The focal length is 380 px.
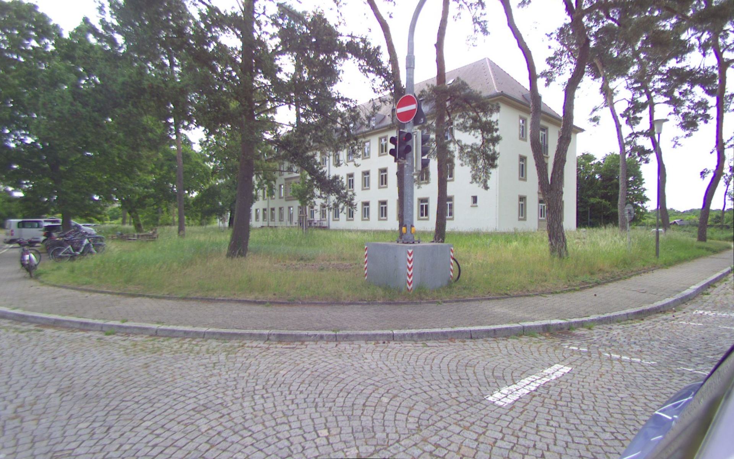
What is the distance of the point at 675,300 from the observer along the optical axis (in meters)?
7.93

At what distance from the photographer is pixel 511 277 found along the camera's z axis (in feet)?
30.2

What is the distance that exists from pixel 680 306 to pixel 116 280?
12.3m

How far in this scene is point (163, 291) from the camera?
7790 millimetres

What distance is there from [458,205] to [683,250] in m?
18.7

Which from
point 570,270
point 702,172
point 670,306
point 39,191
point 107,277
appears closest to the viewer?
point 670,306

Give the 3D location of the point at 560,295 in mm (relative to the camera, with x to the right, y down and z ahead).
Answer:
(4276, 1464, 8169)

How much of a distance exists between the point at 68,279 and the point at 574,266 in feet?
43.1

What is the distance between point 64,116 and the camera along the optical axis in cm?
680

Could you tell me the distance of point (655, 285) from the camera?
947 cm

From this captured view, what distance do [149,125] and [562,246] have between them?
12.7 metres

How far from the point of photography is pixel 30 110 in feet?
23.0

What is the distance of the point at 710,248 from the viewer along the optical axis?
70.2ft

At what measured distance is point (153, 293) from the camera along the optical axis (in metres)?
7.71

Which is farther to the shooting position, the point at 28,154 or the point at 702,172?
the point at 702,172

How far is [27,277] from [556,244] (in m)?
16.2

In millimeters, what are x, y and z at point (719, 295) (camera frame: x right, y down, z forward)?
(8355, 1570, 8877)

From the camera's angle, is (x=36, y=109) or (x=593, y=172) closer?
(x=36, y=109)

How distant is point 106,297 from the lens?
7.67 meters

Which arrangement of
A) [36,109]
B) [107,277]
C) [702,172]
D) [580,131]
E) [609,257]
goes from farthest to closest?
[702,172] > [580,131] > [609,257] > [107,277] > [36,109]

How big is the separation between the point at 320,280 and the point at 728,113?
31622mm

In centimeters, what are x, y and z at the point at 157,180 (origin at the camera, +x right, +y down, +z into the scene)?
(-2443, -515, 4525)

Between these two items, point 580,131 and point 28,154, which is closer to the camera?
point 28,154
